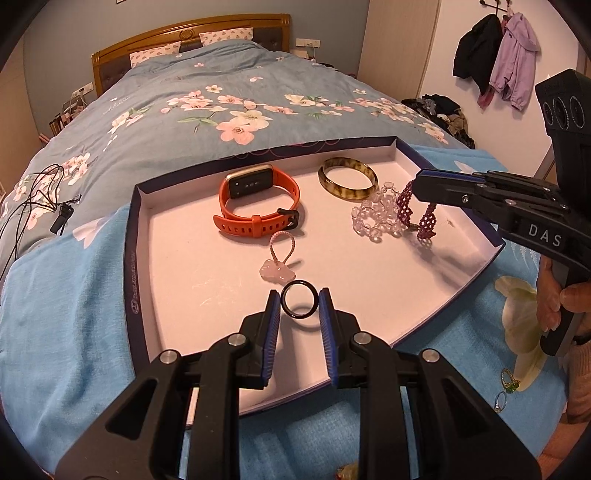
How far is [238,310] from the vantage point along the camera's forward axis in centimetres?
13.5

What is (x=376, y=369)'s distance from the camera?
61 millimetres

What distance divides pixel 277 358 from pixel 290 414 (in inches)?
1.40

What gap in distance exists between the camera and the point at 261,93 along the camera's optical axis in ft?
2.188

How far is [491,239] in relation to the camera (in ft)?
0.548

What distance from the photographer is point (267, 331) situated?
0.277ft

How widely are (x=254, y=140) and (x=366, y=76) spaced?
93.01 inches

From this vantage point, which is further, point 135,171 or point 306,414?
point 135,171

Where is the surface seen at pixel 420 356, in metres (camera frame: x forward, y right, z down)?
(0.065, 0.044, 0.042)

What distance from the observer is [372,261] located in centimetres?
16.6

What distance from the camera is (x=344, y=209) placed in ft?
0.651

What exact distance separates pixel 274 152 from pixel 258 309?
0.142m

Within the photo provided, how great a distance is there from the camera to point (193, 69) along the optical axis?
93.5 centimetres

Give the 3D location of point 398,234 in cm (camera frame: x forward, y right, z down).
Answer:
(18.6, 8.8, -0.3)

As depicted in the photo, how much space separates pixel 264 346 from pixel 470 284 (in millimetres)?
145

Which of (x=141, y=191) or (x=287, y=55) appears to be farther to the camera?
(x=287, y=55)

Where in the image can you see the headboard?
(192, 35)

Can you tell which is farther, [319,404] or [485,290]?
[485,290]
